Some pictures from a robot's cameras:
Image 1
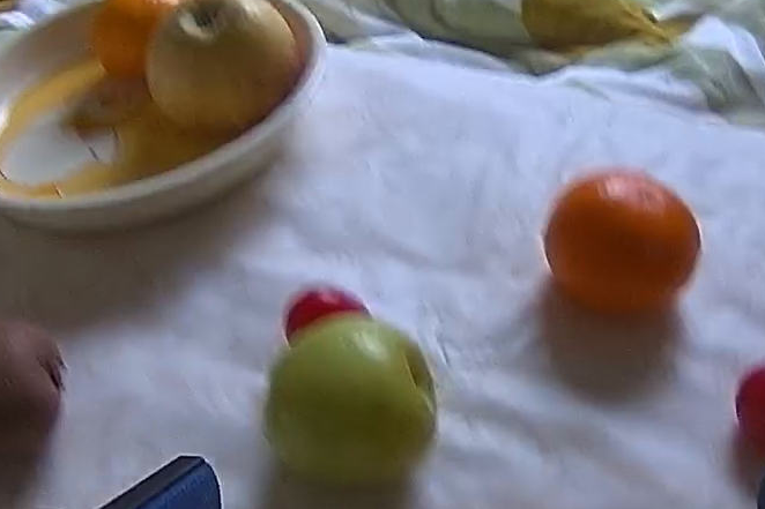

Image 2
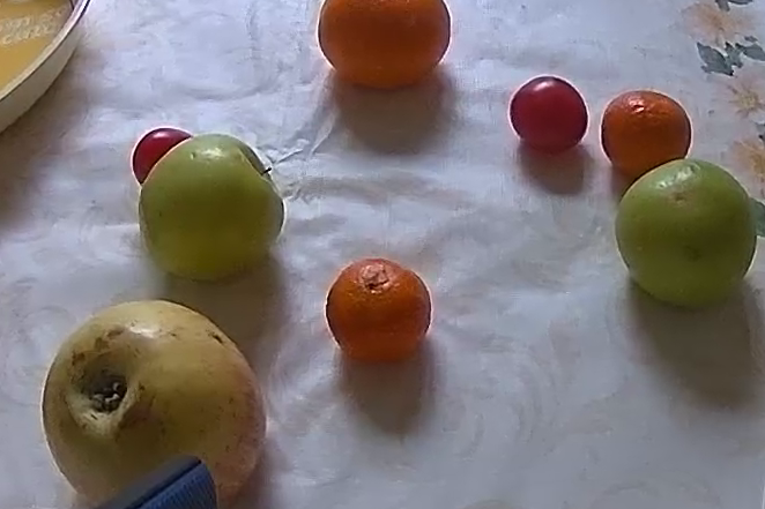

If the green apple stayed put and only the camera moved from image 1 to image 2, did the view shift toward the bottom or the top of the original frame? the bottom
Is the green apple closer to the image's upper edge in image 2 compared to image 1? yes
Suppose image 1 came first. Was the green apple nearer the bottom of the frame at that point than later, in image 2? yes
